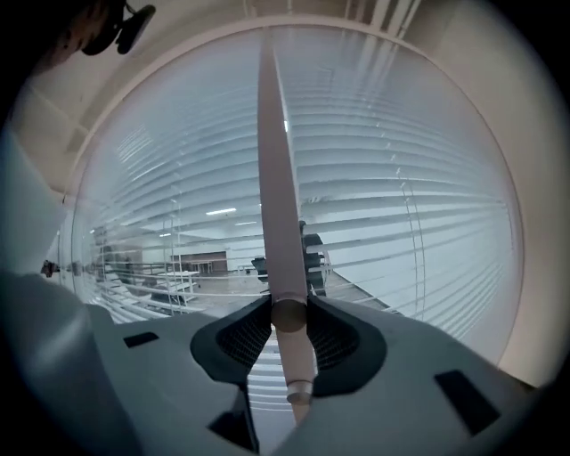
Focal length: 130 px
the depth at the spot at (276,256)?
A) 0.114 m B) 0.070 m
A
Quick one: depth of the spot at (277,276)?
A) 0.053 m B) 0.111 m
B
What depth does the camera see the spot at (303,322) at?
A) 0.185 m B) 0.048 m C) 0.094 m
C
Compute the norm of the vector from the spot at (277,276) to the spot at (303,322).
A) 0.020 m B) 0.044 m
B
